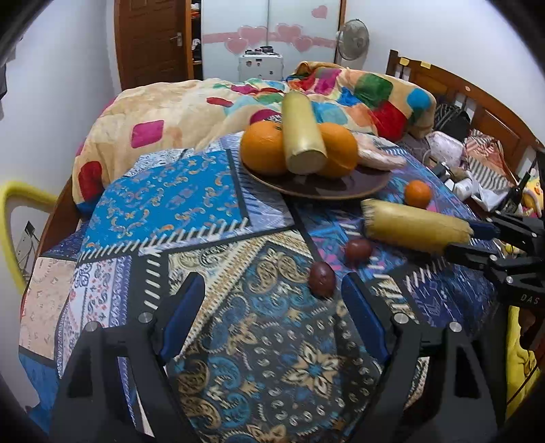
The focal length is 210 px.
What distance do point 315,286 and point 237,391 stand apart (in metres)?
0.090

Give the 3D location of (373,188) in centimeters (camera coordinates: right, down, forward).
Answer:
(10.4, -3.3, 19.9)

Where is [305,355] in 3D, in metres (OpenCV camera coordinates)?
(0.020, 0.086, 0.111)

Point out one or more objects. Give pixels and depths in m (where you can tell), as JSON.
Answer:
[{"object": "yellow chair", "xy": [6, 227]}, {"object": "brown plate", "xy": [341, 191]}, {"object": "folded colourful blanket", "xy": [205, 109], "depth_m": 0.477}]

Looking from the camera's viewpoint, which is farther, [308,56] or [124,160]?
[308,56]

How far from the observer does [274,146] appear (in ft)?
0.656

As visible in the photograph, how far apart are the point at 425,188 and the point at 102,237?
0.375 meters

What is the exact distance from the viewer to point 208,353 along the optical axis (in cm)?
11.1

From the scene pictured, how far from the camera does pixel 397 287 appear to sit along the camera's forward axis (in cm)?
14.3

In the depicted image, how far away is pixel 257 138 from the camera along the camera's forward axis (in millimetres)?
199

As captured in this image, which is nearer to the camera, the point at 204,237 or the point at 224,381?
the point at 224,381

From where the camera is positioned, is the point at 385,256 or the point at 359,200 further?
the point at 359,200

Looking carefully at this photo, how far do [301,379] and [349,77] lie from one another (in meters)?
0.918

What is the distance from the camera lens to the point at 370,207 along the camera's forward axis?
0.536 ft

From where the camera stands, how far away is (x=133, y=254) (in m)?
0.163

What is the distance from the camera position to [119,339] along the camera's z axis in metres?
0.053

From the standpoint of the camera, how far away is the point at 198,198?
0.217 metres

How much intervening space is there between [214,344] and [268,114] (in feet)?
1.470
